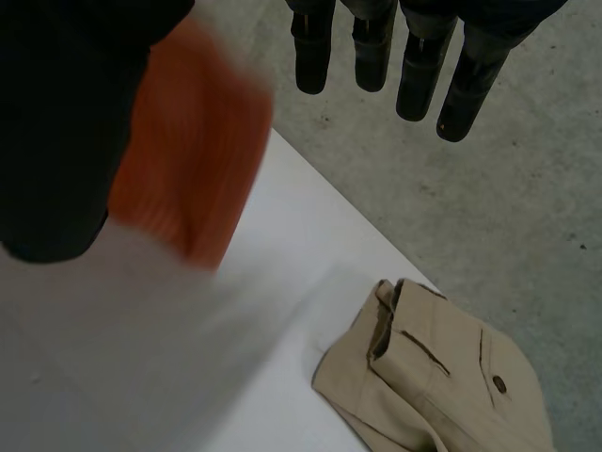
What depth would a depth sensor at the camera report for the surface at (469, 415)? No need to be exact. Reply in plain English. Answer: 25 cm from the camera.
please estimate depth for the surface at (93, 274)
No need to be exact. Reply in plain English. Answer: 21 cm from the camera.
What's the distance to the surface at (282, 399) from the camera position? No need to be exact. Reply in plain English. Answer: The camera is 24 cm from the surface at (282, 399).
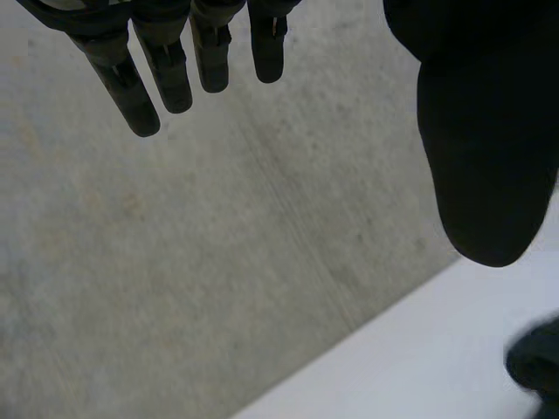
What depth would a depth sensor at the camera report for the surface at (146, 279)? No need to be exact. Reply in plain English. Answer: 59 cm from the camera.
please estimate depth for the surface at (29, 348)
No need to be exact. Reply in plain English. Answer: 54 cm from the camera.
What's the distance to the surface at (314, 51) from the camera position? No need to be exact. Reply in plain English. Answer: The camera is 72 cm from the surface at (314, 51).
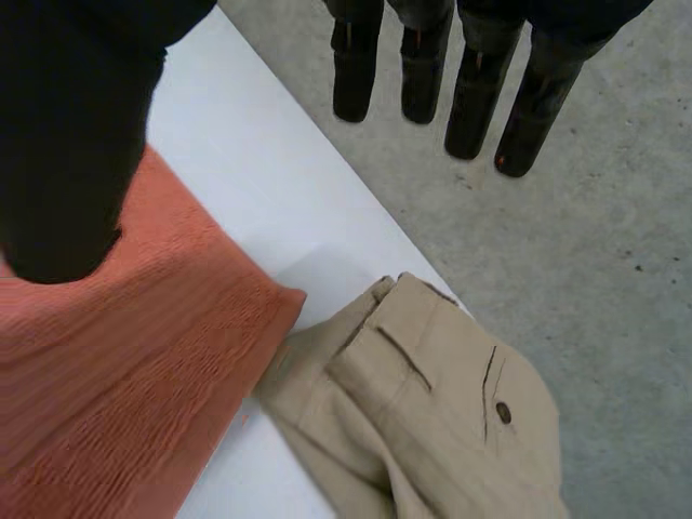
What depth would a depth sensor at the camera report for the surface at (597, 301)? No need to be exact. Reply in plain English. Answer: 56 cm from the camera.
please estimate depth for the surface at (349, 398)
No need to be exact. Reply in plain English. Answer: 22 cm from the camera.
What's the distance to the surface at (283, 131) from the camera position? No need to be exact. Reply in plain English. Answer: The camera is 50 cm from the surface at (283, 131).
